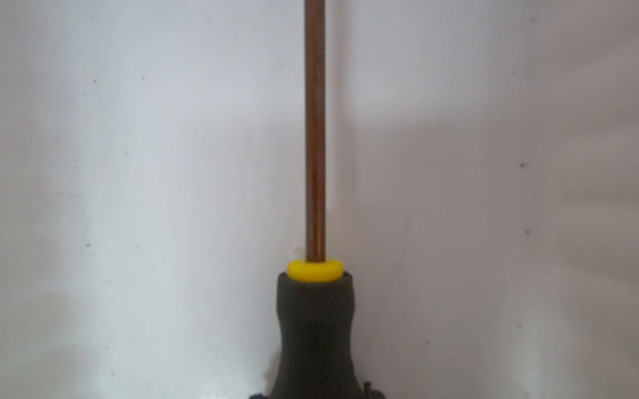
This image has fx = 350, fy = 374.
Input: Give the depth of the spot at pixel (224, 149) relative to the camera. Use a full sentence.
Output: Seen from the camera, the spot at pixel (224, 149) lies at a depth of 9.5 cm.
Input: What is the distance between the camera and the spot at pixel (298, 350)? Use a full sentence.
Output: The spot at pixel (298, 350) appears at a camera distance of 7.6 cm.
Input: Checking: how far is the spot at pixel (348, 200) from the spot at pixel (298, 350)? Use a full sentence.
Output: The direct distance between the spot at pixel (348, 200) and the spot at pixel (298, 350) works out to 3.8 cm.
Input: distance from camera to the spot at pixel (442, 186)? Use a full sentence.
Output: The distance between the lens and the spot at pixel (442, 186) is 9.0 cm.
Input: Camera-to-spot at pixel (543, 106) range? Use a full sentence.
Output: In this image, the depth of the spot at pixel (543, 106) is roughly 8.6 cm.
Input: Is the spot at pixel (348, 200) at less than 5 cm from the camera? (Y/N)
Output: N
